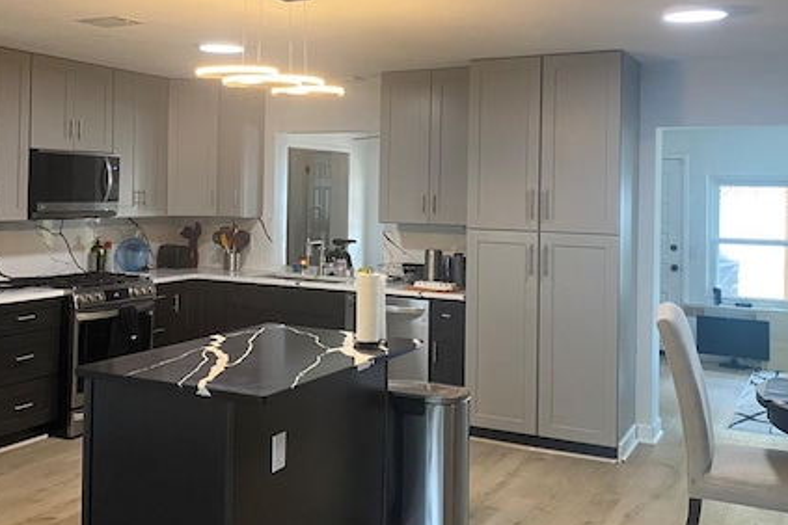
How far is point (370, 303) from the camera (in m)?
3.635
